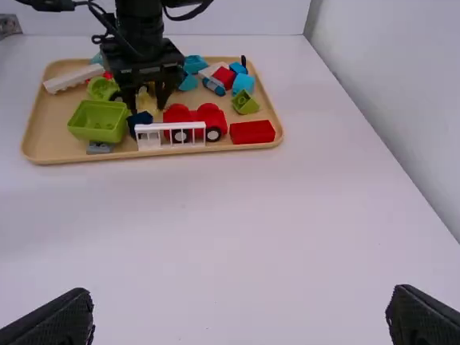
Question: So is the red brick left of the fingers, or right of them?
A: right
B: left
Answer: A: right

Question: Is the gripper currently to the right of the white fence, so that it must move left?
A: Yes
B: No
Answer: A: Yes

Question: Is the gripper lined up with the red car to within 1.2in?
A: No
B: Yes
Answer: A: No

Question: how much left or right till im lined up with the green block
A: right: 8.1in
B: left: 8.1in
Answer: B: left: 8.1in

